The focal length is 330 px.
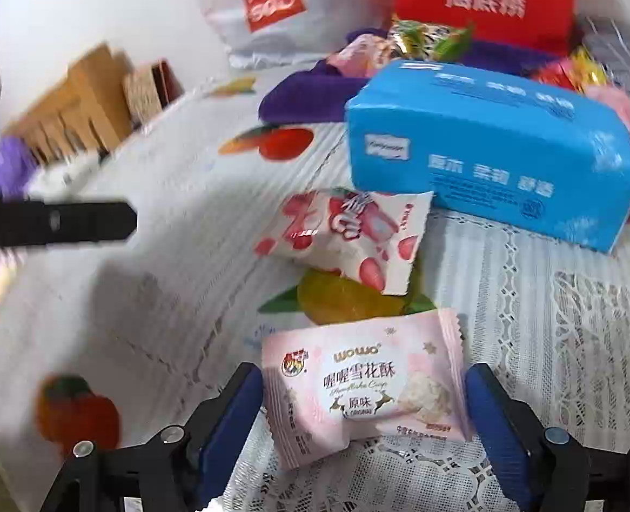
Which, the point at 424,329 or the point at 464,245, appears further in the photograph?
the point at 464,245

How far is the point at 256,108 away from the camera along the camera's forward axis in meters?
0.32

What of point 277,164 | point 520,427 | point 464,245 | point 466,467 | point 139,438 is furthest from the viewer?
point 277,164

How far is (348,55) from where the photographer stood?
0.25 m

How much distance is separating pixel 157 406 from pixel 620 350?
0.21 meters

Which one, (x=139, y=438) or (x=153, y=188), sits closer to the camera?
(x=139, y=438)

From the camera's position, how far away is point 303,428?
10.1 centimetres

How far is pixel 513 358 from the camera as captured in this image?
0.11 m

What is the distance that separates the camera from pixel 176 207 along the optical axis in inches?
8.79

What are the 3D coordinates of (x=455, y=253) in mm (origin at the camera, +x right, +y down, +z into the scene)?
(67, -2, 150)

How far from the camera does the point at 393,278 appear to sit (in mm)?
134

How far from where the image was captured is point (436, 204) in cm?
17.0

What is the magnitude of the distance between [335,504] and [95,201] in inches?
5.79

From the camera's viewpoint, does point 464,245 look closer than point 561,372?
No

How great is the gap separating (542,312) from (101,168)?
43.0 centimetres

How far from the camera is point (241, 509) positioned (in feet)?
0.31

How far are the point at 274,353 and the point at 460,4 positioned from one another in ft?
1.38

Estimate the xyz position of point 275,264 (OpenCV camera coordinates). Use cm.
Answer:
(-2.0, 0.4, 16.7)

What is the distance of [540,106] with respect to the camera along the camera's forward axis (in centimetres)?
12.6

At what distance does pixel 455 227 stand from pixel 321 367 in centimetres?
10.1

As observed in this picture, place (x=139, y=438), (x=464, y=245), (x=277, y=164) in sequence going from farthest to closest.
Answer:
1. (x=277, y=164)
2. (x=464, y=245)
3. (x=139, y=438)

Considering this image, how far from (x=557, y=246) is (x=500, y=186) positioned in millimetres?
45

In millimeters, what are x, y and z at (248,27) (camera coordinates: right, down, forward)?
(-104, -317, 379)
